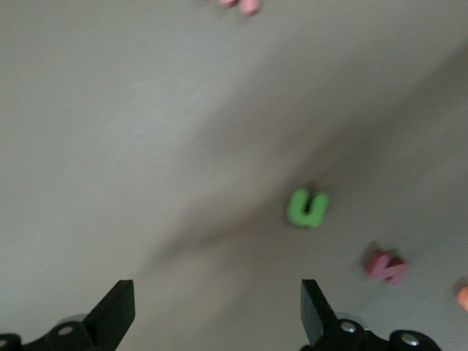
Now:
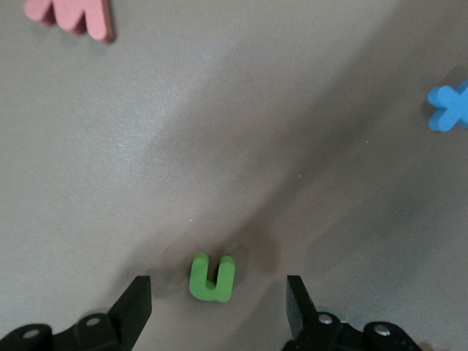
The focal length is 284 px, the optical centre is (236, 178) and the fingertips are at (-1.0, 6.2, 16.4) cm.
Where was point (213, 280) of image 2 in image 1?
[306, 209]
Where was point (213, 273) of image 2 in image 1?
[307, 204]
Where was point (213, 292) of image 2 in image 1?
[306, 218]
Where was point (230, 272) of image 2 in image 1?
[322, 204]
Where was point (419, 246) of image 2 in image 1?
out of view
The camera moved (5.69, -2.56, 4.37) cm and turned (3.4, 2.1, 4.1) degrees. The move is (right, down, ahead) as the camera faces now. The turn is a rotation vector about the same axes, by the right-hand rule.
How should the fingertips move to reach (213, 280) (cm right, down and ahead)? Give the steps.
In image 1: (306, 209)
Lens distortion: small
Without the rotation = (306, 209) rotated by (-3.4, -2.1, -4.1) degrees = (298, 221)
Disparity in x = 298 - 213 = 85 px
Pixels from centre = 298 - 236 = 62 px
Depth = (focal length * move right - pixels from centre * move ahead) / disparity = (284 * 5.69 - 62 * 4.37) / 85 = (1615.96 - 270.94) / 85 = 1345.02 / 85 = 15.8 cm
Right of the camera = (x - centre x) * depth / focal length = (213 - 236) * 15.8 / 284 = -1.3 cm
Down from the camera = (y - centre y) * depth / focal length = (280 - 178) * 15.8 / 284 = 5.7 cm
Offset = (right, down, depth) - fingertips = (-1.3, 5.7, 15.8) - (-1.0, 6.2, 16.4) = (-0.3, -0.5, -0.6) cm
Would closing now pinch that exact spot? yes
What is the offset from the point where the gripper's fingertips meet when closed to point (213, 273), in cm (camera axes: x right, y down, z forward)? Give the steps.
In image 1: (307, 204)
Lens distortion: small
Without the rotation = (307, 204) rotated by (-3.4, -2.1, -4.1) degrees = (299, 216)
Disparity in x = 299 - 213 = 86 px
Pixels from centre = 299 - 236 = 63 px
Depth = (focal length * move right - pixels from centre * move ahead) / disparity = (284 * 5.69 - 63 * 4.37) / 86 = (1615.96 - 275.31) / 86 = 1340.65 / 86 = 15.6 cm
Right of the camera = (x - centre x) * depth / focal length = (213 - 236) * 15.6 / 284 = -1.3 cm
Down from the camera = (y - centre y) * depth / focal length = (273 - 178) * 15.6 / 284 = 5.2 cm
Offset = (right, down, depth) - fingertips = (-1.3, 5.2, 15.6) - (-1.0, 6.2, 16.4) = (-0.3, -1.0, -0.8) cm
Would closing now pinch that exact spot? maybe
